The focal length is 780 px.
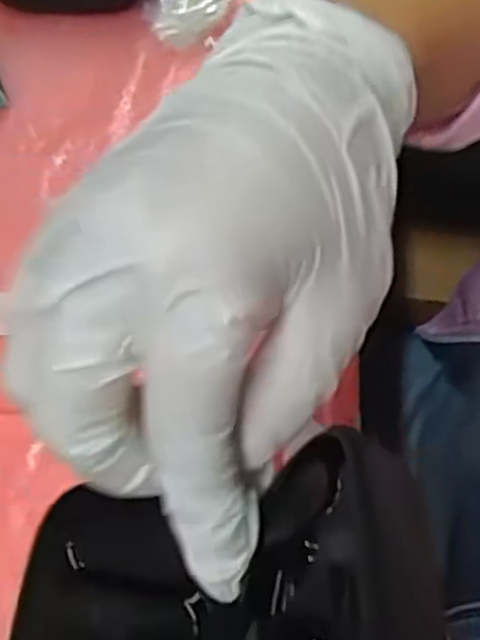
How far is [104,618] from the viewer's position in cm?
18.6

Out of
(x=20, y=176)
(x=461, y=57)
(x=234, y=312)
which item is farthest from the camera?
(x=20, y=176)

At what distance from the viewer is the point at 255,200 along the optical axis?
16.9 centimetres

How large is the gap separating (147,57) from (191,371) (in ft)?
0.81

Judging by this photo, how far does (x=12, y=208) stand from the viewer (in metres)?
0.34

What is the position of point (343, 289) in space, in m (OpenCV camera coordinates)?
(0.024, -0.007, 0.182)

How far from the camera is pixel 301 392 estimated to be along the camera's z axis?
0.19 meters

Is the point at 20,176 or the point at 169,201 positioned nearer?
the point at 169,201

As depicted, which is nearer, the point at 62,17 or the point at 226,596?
the point at 226,596

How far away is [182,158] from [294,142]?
25mm

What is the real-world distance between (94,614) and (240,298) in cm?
8.6

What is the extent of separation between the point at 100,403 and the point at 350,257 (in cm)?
6.6

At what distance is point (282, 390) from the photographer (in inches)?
7.28

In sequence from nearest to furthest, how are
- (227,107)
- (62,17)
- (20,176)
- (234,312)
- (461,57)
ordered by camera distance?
(234,312) → (227,107) → (461,57) → (20,176) → (62,17)

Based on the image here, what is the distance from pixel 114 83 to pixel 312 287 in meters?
0.23

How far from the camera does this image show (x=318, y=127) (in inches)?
7.12

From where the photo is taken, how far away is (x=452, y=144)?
0.26 metres

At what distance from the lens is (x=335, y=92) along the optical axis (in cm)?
18.8

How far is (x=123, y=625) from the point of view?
18.7cm

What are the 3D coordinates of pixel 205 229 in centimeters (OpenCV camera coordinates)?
(-0.7, -1.9, 16.5)

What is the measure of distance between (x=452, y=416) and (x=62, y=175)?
24.2cm

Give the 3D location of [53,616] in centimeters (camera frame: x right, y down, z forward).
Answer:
(-4.4, 6.9, 18.1)

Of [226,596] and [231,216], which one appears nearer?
[231,216]
